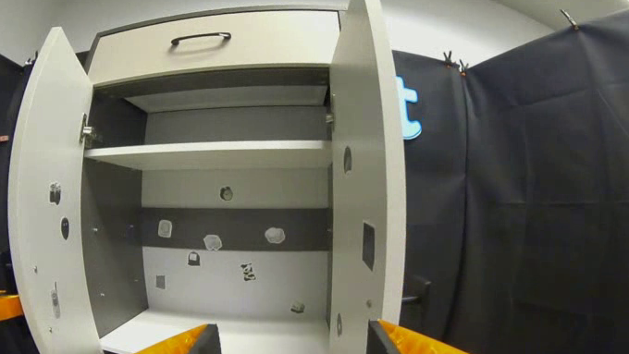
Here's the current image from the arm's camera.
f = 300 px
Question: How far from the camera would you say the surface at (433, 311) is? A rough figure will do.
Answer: ~957 mm.

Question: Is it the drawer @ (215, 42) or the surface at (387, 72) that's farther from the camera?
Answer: The drawer @ (215, 42).

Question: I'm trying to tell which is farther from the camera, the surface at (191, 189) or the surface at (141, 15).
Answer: The surface at (141, 15).

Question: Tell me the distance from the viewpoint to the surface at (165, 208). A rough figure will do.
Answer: ~682 mm.

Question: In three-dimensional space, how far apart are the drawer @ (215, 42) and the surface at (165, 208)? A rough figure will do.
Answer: ~475 mm.

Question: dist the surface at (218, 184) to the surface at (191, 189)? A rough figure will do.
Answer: ~74 mm.

